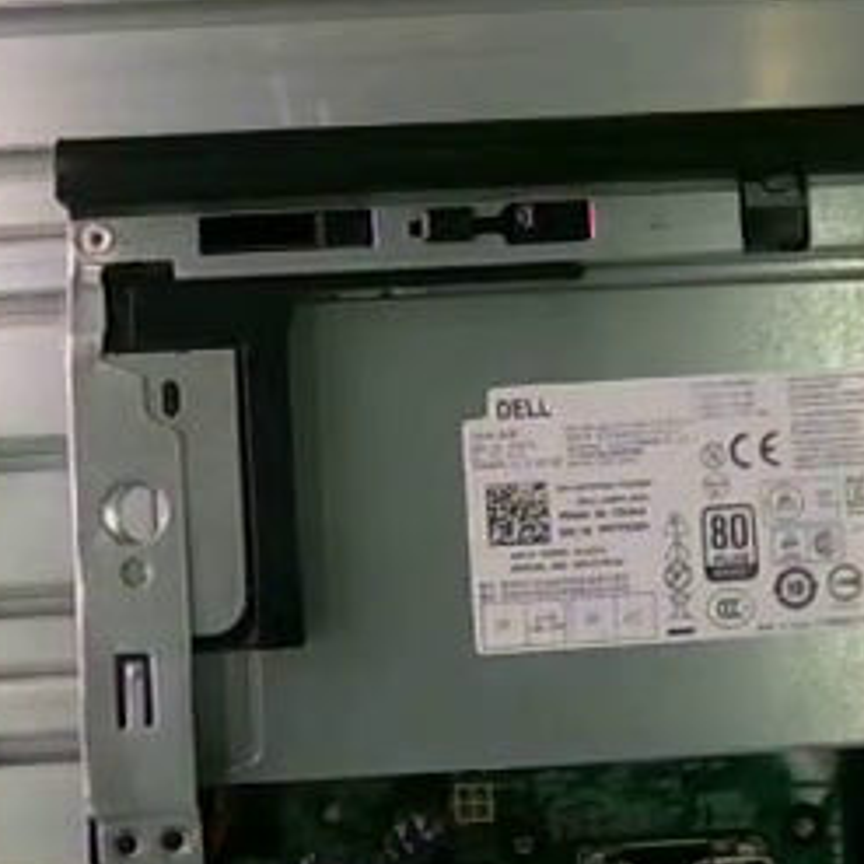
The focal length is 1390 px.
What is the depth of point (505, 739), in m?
0.220
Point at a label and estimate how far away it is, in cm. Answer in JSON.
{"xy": [732, 505], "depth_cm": 22.2}
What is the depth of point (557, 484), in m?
0.221
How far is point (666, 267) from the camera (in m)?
0.219
